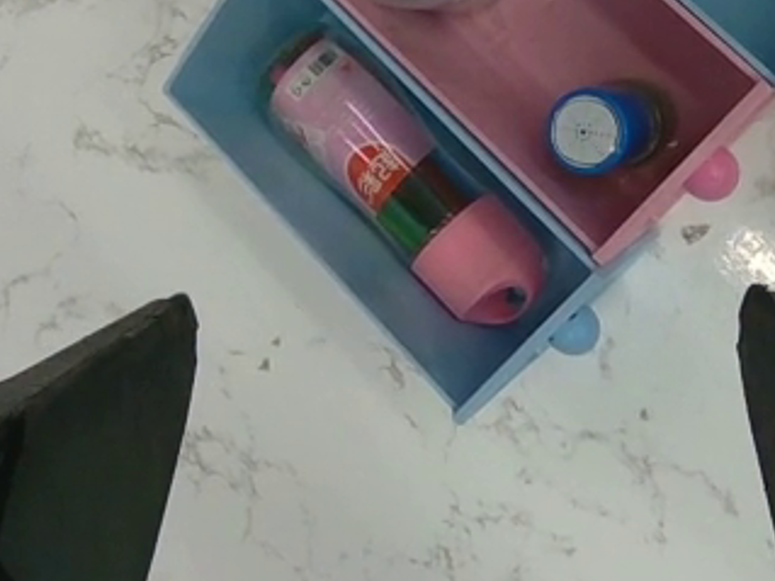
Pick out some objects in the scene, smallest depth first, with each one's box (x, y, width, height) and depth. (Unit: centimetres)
- blue capped small bottle: [547, 83, 126, 92]; 29.8 cm
- glue bottle: [267, 32, 280, 294]; 34.5 cm

